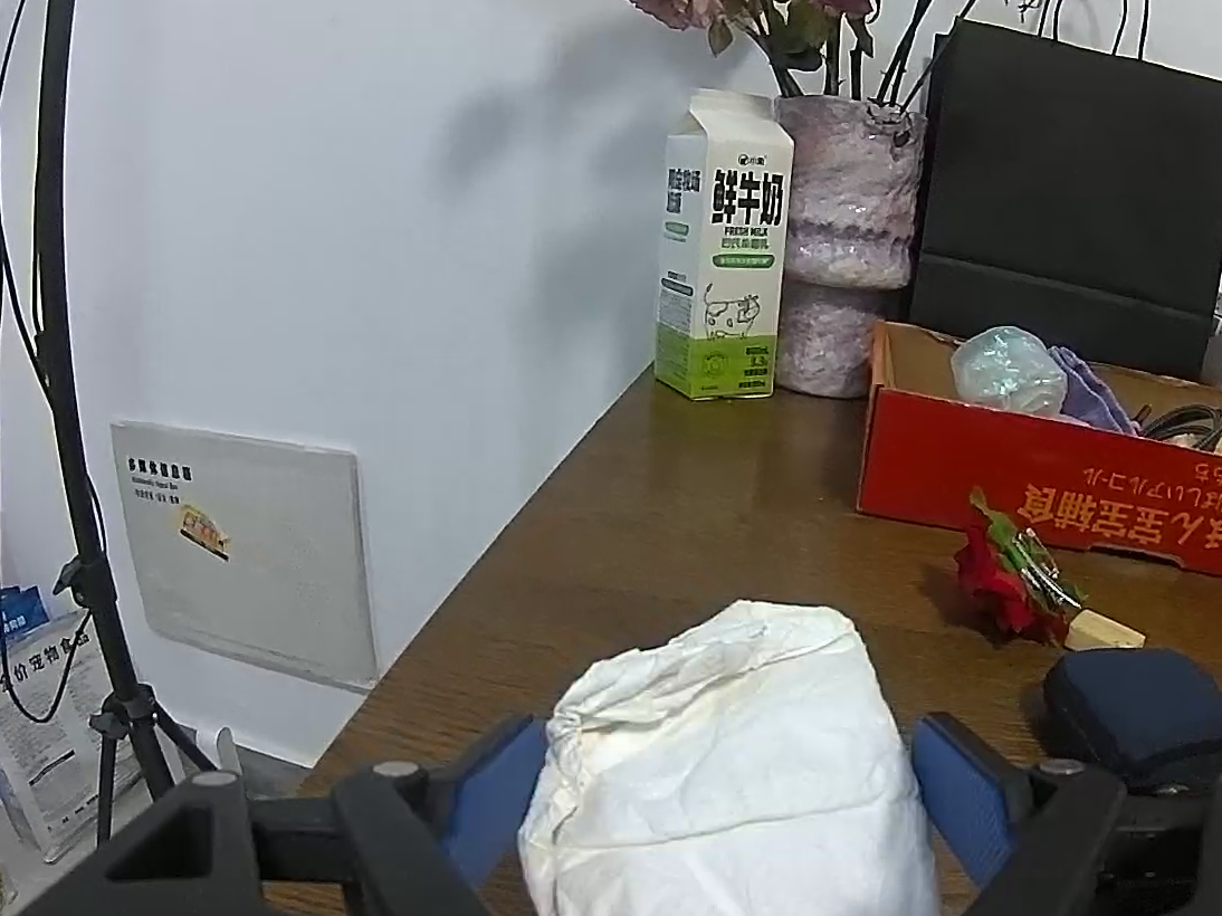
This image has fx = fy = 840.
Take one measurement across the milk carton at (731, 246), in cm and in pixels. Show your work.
Physical span: about 9.3 cm
Endpoints: (660, 240), (783, 251)
Span in pixels = sqrt((783 - 660)^2 + (251 - 240)^2) = 123 px
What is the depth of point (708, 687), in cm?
15.4
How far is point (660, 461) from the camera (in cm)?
49.3
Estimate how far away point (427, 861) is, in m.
0.08
